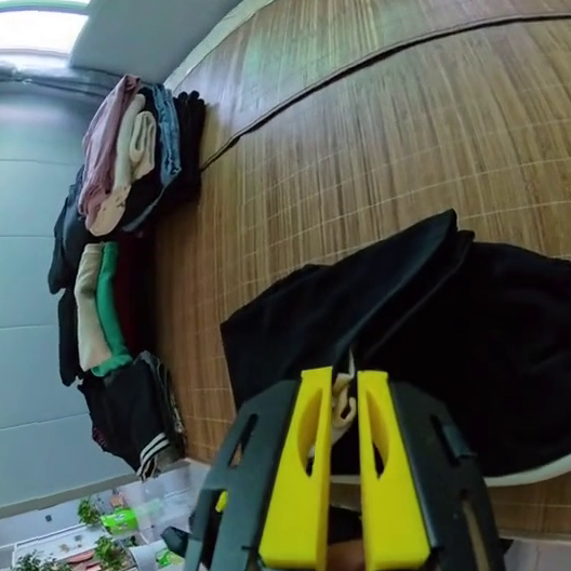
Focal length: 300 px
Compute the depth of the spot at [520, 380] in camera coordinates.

26.8 cm.

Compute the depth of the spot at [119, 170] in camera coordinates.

84.0 cm.

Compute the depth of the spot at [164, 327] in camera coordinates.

105.7 cm.

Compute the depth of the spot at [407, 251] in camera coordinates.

41.6 cm.

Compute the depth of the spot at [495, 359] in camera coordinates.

30.3 cm.

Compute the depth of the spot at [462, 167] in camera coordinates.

41.2 cm.

